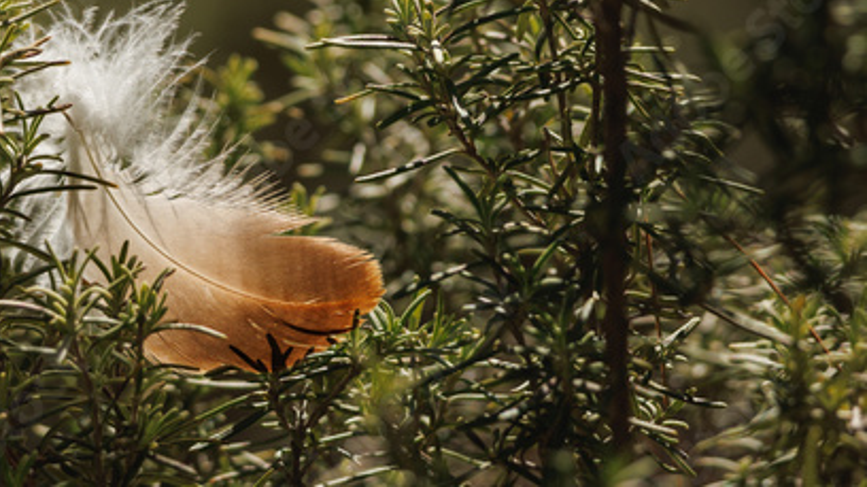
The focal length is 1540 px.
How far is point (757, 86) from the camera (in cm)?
18.2
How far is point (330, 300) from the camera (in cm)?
22.5
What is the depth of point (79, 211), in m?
0.245
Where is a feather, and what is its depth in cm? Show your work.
Pixel: (183, 207)
Endpoints: (47, 32), (307, 351)
Span in the image = √((307 - 47)² + (351 - 32)²) = 412 px
True span ≈ 6.5 cm
Depth = focal length × true span / span in the image = 1540 × 6.5 / 412 = 24.3 cm
